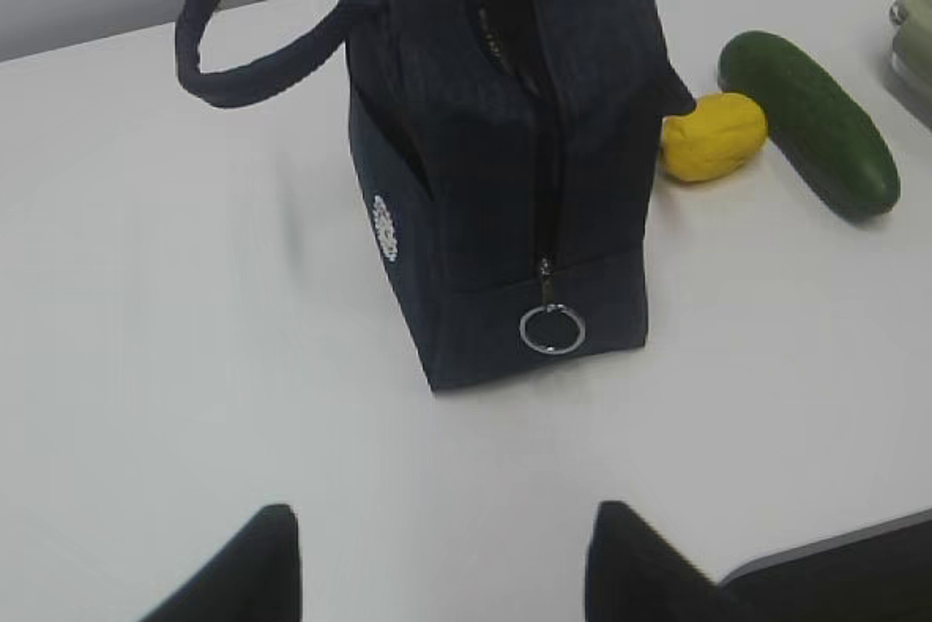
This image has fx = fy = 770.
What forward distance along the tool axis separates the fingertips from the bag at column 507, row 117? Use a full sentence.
Counting only the direction the gripper points, the bag at column 507, row 117 is ahead of the jaw tips by 0.214 m.

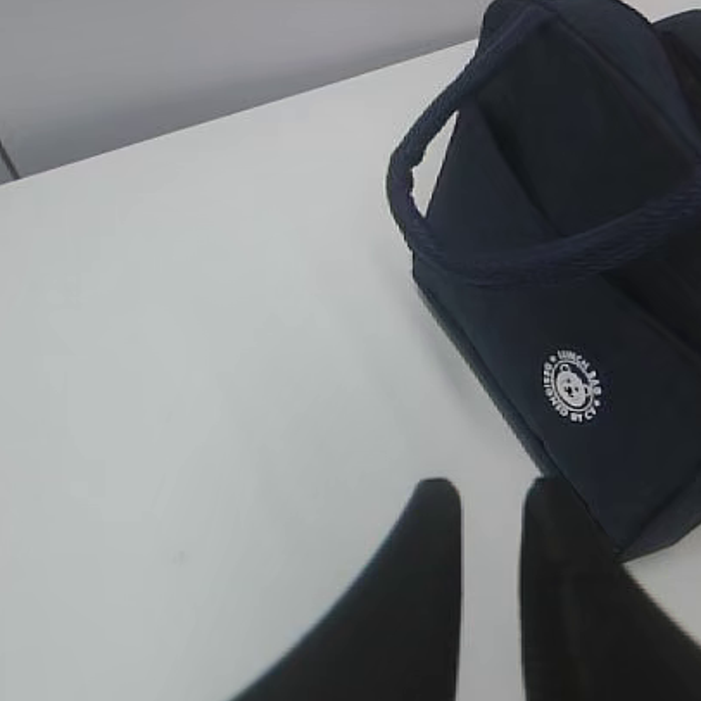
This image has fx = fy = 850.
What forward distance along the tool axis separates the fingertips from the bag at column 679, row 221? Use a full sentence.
Counting only the direction the gripper points, the bag at column 679, row 221 is ahead of the jaw tips by 0.165 m.

